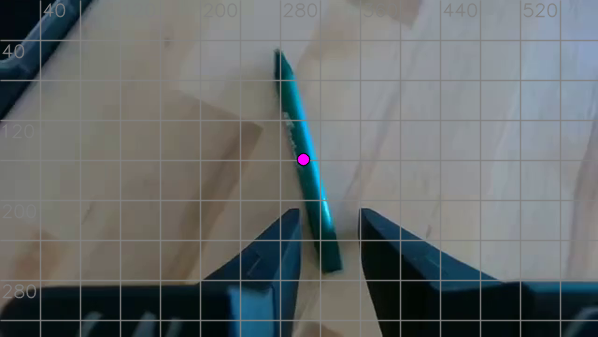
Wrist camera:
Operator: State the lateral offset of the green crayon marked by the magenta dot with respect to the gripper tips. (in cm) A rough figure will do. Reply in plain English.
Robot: 1 centimeter left to line up with the green crayon marked by the magenta dot.
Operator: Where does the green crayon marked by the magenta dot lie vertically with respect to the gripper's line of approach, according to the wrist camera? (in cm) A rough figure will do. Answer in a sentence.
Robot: You need 2 centimeters up.
